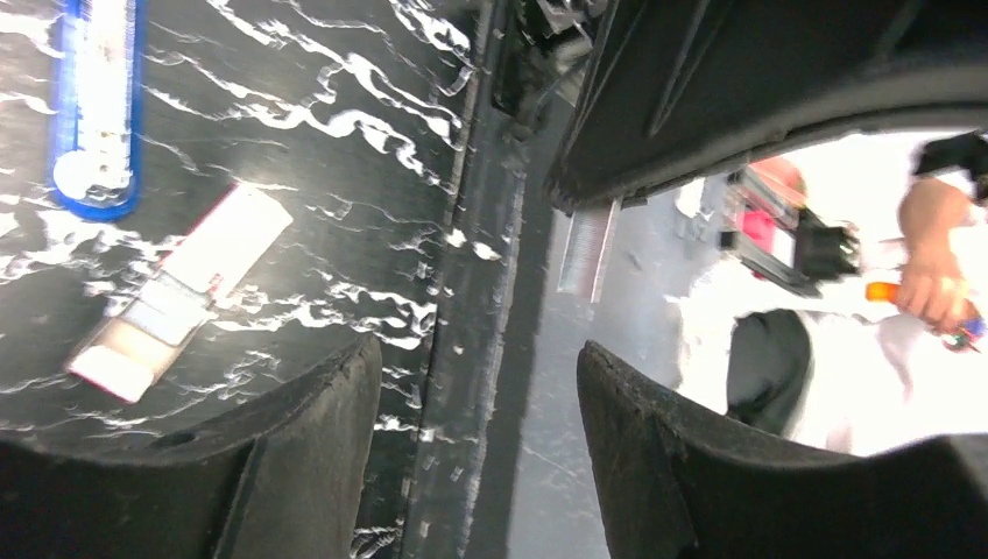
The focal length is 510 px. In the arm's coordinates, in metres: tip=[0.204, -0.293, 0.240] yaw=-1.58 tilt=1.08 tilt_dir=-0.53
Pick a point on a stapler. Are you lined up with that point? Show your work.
Stapler: pixel (97, 105)
Going straight down, the gripper lands at: (235, 309)
Gap right in the picture ≈ -0.073 m
Gap up in the picture ≈ 0.103 m
Picture right, in the arm's axes = (cos(yaw), sin(yaw)) = (cos(-1.58), sin(-1.58)) = (-0.009, -1.000)
Picture up, in the arm's axes = (-sin(yaw), cos(yaw)) = (1.000, -0.009)
Move = gap right × picture right + gap up × picture up = -0.073 × (-0.009, -1.000) + 0.103 × (1.000, -0.009) = (0.104, 0.072) m
Target = tip + move = (0.204, -0.293) + (0.104, 0.072) = (0.308, -0.221) m
Distance to move = √(0.104² + 0.072²) = 0.126 m
Lined up (within 0.02 m)? 0.126 ≥ 0.02, so no
